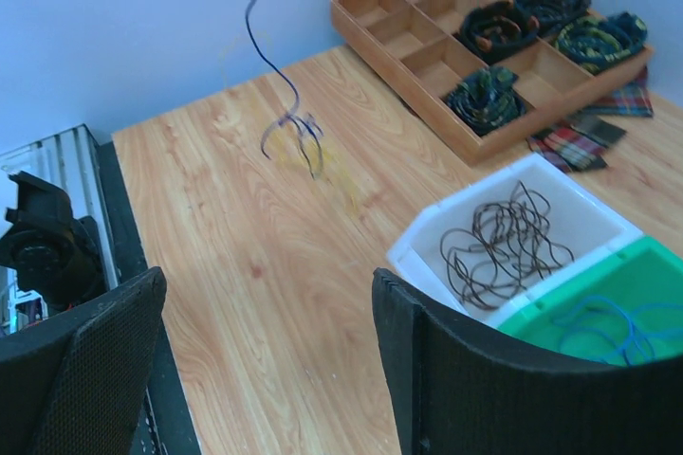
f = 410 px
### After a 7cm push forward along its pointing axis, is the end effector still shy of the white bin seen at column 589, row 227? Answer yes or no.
Yes

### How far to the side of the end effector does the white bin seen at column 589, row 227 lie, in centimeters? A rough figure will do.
Right: 29cm

